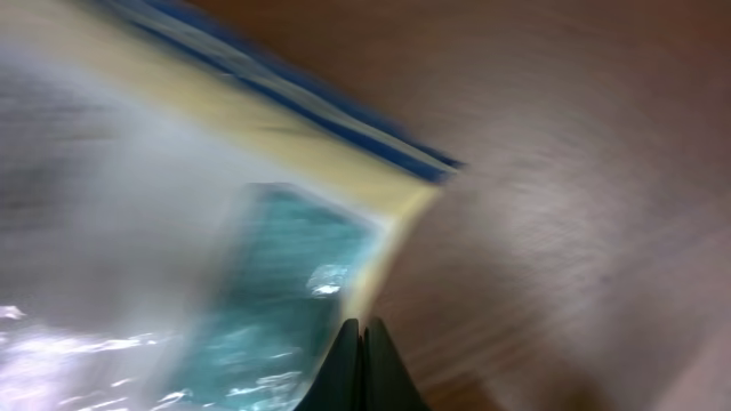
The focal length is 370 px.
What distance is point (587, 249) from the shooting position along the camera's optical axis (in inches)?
6.11

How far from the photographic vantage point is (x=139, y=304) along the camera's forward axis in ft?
0.372

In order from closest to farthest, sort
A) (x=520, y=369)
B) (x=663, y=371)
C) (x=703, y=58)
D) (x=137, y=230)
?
(x=137, y=230) < (x=703, y=58) < (x=520, y=369) < (x=663, y=371)

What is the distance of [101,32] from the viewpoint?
8.9 cm

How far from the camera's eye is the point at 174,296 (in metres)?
0.115

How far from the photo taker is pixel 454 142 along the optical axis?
122mm

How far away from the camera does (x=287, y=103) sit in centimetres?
10.6

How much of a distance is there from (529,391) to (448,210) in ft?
0.361

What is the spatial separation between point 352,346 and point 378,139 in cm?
6.4

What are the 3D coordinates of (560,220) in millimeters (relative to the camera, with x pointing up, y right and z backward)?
(-6, 76, -146)

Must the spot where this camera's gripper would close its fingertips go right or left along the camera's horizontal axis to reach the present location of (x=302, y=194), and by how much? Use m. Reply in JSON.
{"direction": "left", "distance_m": 0.019}

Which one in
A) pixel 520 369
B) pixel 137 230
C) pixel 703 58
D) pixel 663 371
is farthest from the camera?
pixel 663 371

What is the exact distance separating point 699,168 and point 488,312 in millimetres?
110

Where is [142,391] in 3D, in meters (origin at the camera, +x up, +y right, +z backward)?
(-0.061, -0.074, -0.121)

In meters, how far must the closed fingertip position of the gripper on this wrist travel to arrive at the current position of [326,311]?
0.038

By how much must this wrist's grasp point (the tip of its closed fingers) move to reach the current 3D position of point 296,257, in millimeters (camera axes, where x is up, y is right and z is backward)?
(17, -22, -27)

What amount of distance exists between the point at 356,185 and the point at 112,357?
0.310 feet

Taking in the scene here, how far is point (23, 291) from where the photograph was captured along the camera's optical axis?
0.342ft

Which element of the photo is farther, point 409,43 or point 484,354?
point 484,354

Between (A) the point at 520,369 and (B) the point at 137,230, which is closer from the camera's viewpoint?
(B) the point at 137,230

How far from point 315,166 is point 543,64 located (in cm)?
8.2

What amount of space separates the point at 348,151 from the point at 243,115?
0.106 ft

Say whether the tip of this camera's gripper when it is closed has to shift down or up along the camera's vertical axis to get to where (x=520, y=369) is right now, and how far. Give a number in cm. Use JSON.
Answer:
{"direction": "down", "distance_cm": 4.1}

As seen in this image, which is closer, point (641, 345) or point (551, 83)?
point (551, 83)

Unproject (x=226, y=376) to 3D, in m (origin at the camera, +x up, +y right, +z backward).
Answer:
(-0.059, -0.049, -0.129)

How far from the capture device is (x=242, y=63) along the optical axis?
99mm

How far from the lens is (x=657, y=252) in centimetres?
16.7
